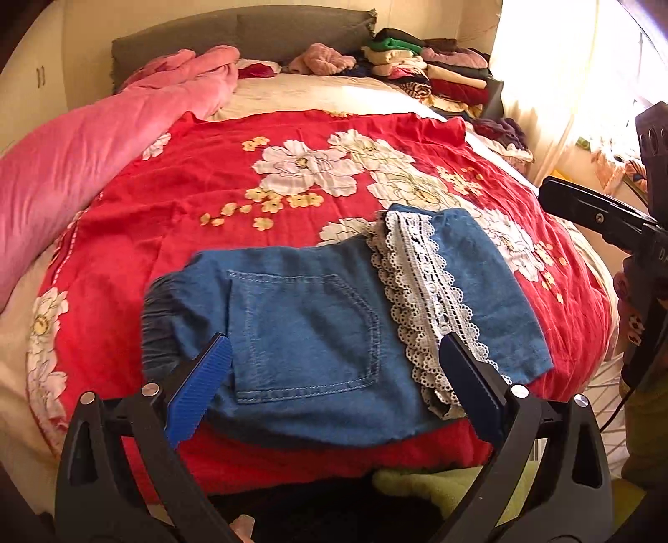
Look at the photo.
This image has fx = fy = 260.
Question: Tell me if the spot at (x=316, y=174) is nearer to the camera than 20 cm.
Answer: No

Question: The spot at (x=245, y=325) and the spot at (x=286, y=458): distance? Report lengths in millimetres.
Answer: Approximately 101 mm.

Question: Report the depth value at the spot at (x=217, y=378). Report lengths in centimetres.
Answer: Roughly 9.2 cm from the viewpoint.

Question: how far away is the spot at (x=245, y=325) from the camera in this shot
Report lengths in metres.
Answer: Somewhere near 0.165 m.

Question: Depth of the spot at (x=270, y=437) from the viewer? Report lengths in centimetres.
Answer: It's about 12.6 cm away.

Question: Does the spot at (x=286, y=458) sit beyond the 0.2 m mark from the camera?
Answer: No

